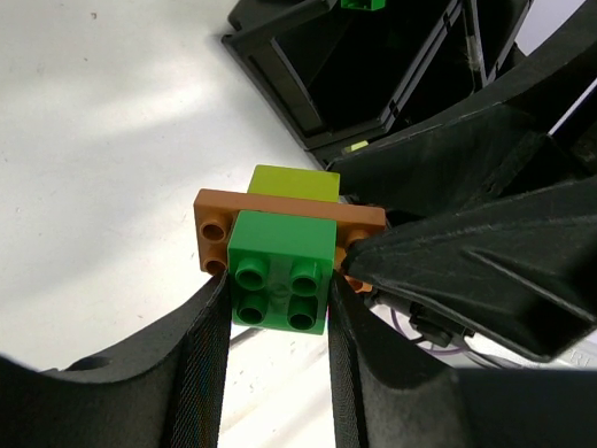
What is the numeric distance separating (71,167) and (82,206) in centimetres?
2.5

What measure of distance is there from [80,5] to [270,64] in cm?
11.2

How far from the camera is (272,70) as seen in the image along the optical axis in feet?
0.965

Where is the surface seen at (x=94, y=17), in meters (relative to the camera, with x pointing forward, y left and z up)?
(0.233, 0.107, 0.108)

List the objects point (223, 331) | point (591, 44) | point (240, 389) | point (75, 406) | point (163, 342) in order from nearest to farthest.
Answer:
point (75, 406), point (163, 342), point (223, 331), point (591, 44), point (240, 389)

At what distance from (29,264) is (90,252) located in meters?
0.036

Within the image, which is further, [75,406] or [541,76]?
[541,76]

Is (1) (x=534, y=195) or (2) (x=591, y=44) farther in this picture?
(2) (x=591, y=44)

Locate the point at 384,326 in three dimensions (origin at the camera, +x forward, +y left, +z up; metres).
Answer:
(0.098, -0.019, -0.022)

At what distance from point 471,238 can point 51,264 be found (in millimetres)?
239

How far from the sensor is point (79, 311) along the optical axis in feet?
0.952

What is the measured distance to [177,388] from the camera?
0.076m

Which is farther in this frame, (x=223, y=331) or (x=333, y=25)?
(x=333, y=25)

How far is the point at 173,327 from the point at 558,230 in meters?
0.108

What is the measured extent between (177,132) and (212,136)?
0.101 ft

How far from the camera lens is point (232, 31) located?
0.301m

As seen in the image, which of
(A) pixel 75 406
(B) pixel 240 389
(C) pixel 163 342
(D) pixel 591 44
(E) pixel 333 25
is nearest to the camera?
(A) pixel 75 406

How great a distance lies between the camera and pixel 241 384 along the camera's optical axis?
461 mm

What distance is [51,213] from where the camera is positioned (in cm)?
25.3

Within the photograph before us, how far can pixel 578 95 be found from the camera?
0.164 meters

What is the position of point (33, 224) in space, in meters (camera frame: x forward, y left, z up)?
(0.248, 0.147, 0.000)

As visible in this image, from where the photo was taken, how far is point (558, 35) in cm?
15.6

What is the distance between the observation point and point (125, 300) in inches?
12.43
